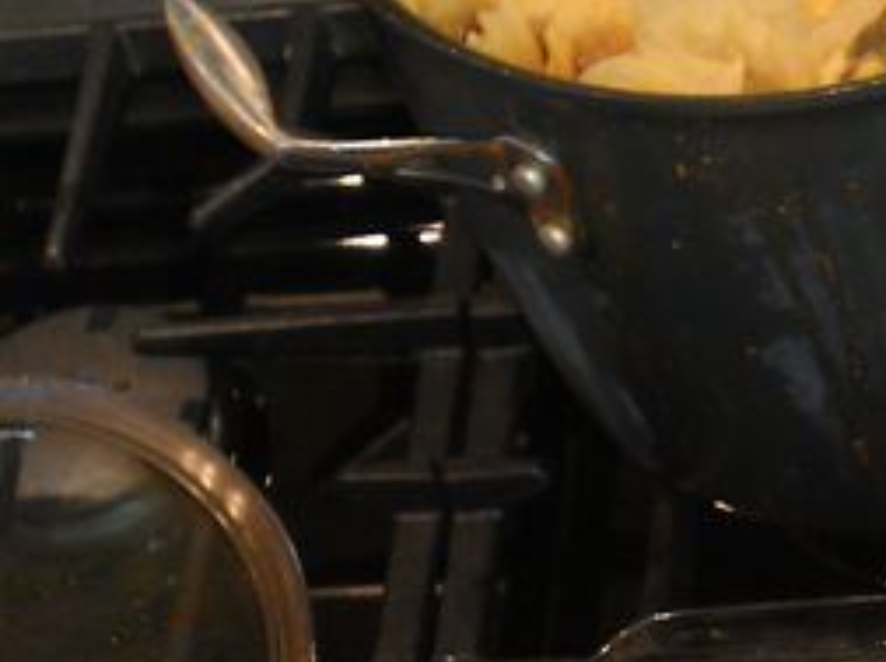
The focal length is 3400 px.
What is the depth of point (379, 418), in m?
0.99
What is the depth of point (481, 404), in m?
0.95
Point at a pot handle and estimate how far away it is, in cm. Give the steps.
Position in the image: (320, 152)
Endpoints: (162, 1), (576, 243)
Size in the image = sqrt((576 - 162)**2 + (243 - 1)**2) = 480 px
Real size ~ 11.1 cm
Depth = focal length * real size / size in the image = 3400 * 11.1 / 480 = 78.6 cm
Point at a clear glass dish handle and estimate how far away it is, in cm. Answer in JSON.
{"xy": [870, 642], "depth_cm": 83.4}
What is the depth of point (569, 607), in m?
0.94
